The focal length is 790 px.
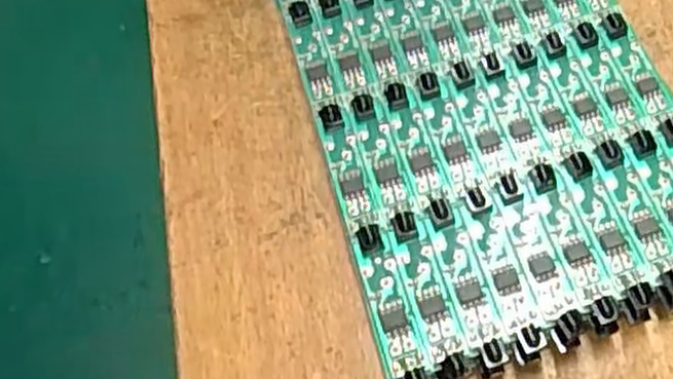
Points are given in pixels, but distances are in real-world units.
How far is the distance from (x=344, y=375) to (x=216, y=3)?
10.9 centimetres

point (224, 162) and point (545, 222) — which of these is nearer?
point (545, 222)

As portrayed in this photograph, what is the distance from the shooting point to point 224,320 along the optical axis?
0.183 m

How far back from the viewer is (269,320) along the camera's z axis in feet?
0.594

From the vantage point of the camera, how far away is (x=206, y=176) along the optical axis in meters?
0.200

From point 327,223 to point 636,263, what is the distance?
0.071 meters

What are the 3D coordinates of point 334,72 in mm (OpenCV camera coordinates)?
(0, -28, 192)

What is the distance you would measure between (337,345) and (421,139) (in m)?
0.048

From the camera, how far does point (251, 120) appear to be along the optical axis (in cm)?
20.3

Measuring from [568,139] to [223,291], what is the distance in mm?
84

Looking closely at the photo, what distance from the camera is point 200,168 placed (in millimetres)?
201

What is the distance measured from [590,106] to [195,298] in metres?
0.098

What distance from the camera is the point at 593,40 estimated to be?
18.1cm

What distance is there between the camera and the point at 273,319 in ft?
0.593

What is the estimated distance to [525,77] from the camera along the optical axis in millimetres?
181

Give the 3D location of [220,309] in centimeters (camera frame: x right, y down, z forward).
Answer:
(-2.4, 2.6, 18.4)

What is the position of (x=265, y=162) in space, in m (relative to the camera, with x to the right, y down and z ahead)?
(-0.016, -0.007, 0.198)

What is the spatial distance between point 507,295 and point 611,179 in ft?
0.115

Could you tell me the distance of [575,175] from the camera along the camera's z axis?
168 millimetres
